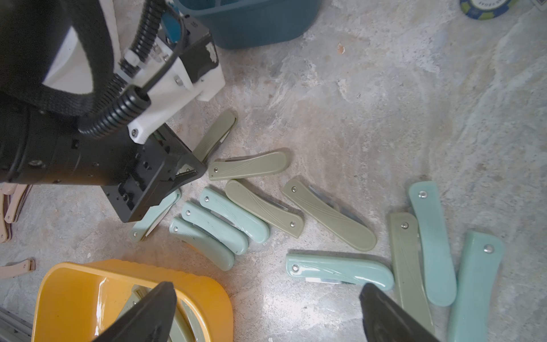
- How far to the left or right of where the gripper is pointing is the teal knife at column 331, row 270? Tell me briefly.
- 6.2 centimetres to the right or so.
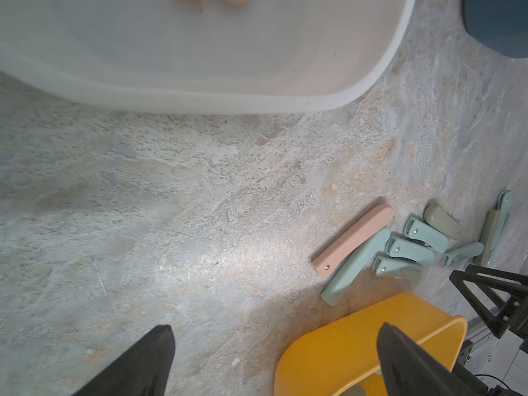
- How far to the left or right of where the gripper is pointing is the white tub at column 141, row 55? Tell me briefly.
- 6.4 centimetres to the left or so.
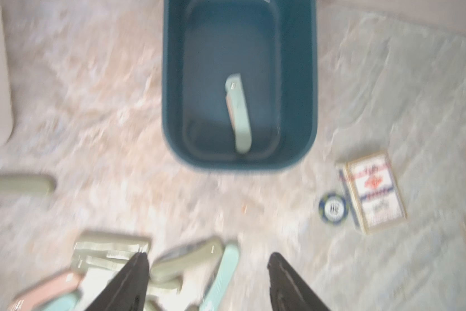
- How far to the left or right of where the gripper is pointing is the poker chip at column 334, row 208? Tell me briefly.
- 17.5 centimetres to the right or so.
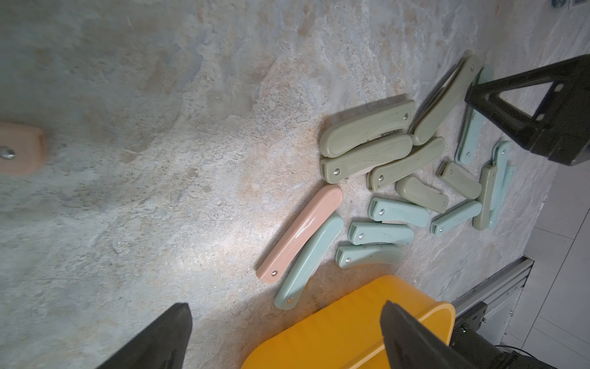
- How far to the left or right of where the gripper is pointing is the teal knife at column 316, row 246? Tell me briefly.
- 2.6 centimetres to the right or so.
